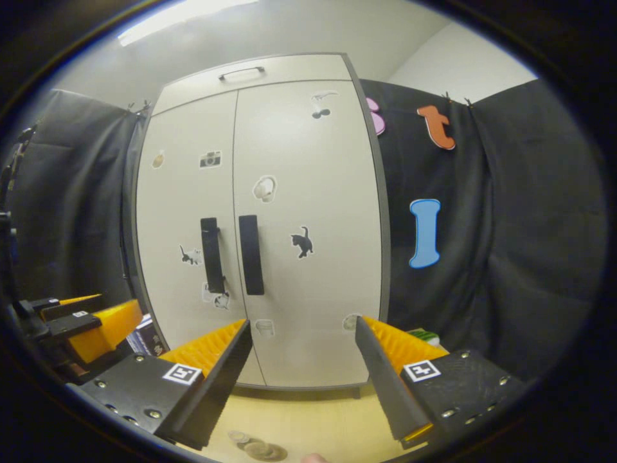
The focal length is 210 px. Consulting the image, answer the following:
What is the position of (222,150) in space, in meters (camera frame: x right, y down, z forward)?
(-0.156, -0.168, 0.325)

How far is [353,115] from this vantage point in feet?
1.08

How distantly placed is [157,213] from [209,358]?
14.20 inches

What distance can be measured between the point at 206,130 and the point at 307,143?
202 mm

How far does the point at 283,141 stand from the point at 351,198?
0.17 meters

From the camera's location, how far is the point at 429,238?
2.289 feet

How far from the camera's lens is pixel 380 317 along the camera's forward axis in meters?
0.34

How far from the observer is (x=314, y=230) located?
1.118 feet

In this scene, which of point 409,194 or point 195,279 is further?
point 409,194

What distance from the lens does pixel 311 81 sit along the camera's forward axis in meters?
0.33

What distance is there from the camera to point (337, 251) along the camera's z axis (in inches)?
13.45

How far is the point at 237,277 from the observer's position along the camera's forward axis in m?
0.34

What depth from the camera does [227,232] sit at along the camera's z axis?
1.093 ft

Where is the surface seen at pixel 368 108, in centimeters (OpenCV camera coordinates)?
(12.2, -27.9, 33.0)

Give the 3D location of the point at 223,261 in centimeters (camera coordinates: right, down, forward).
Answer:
(-14.7, 5.9, 33.4)

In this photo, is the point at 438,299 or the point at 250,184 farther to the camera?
the point at 438,299

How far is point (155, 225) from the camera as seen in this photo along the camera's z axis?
0.32m

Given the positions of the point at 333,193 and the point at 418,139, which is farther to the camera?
the point at 418,139

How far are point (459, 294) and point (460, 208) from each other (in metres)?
0.43

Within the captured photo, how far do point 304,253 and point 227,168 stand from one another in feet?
0.71

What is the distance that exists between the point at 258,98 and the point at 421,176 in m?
0.65
